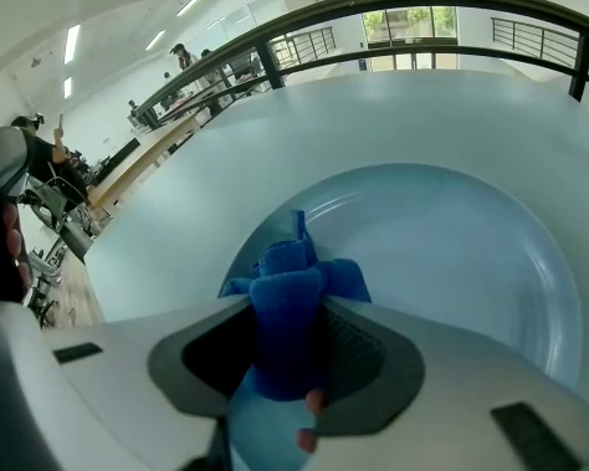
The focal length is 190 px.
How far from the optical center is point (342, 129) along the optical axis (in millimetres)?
276

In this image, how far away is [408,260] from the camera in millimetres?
138

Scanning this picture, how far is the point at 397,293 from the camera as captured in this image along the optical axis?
0.130 metres

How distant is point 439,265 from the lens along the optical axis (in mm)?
127

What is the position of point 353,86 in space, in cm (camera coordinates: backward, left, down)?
(-37.9, -16.4, -38.7)

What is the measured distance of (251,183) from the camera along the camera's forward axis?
0.869 ft

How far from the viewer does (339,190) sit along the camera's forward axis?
0.170m

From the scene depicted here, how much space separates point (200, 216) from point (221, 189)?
5.8cm

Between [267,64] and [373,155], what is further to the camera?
[267,64]

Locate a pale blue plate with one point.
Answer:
(483, 264)

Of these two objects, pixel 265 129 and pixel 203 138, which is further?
pixel 203 138

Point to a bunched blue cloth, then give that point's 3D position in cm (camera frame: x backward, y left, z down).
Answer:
(288, 302), at (-9.3, 0.3, 3.4)

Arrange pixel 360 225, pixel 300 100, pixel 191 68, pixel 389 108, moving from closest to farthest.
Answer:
pixel 360 225 → pixel 389 108 → pixel 300 100 → pixel 191 68

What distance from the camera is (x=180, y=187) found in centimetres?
33.5

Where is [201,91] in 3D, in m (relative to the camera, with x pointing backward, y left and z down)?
(-1.733, 1.191, -1.791)

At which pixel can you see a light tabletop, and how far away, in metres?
(175, 228), 0.262 metres

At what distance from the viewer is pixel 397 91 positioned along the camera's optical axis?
0.304m

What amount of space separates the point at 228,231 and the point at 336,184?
14.1 centimetres

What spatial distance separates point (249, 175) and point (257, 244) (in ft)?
0.524

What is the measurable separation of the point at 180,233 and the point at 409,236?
0.941 feet
